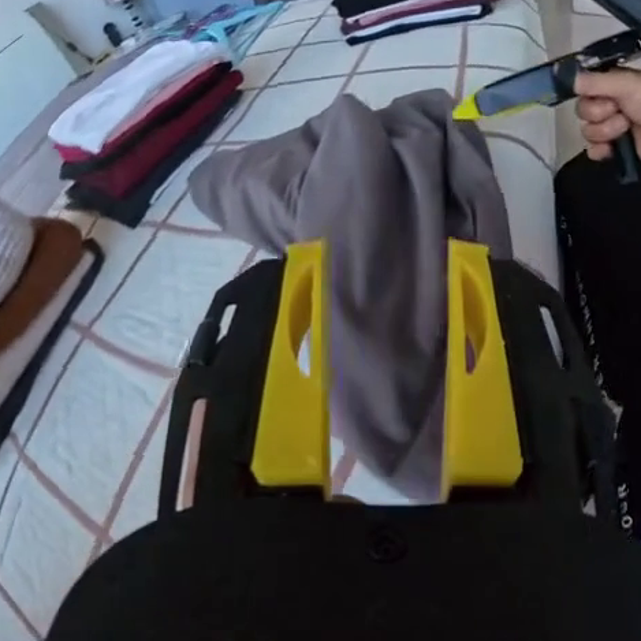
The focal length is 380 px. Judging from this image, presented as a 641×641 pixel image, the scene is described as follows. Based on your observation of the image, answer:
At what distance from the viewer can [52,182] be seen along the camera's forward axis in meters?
0.992

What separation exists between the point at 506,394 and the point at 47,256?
663 millimetres

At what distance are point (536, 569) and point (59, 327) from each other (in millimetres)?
696

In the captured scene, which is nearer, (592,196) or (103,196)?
(592,196)

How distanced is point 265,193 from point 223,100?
412 mm

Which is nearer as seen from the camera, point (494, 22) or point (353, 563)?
point (353, 563)

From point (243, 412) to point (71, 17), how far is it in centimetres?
314.3

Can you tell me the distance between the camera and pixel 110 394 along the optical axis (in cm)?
47.2

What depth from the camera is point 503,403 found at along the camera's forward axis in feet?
0.239

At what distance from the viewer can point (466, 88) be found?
520 mm

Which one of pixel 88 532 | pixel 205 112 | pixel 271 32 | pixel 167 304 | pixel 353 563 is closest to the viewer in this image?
pixel 353 563

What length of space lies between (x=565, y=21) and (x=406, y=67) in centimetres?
229.5

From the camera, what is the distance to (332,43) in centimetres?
78.4

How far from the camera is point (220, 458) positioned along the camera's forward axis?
7.2 cm

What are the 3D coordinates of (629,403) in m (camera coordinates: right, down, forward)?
(0.311, 0.102, 0.312)

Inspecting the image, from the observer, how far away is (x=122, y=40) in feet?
7.007

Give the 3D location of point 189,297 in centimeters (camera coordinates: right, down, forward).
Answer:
(-17.7, -2.7, 50.4)

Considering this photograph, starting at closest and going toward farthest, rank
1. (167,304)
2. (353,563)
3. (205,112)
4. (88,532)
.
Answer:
(353,563), (88,532), (167,304), (205,112)

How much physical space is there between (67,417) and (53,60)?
8.385 ft

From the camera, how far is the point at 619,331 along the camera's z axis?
0.346 meters

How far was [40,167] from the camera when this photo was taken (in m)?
1.140

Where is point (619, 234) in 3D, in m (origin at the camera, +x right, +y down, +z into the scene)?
(0.369, -0.093, 0.372)

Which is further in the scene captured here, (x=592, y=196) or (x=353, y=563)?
(x=592, y=196)
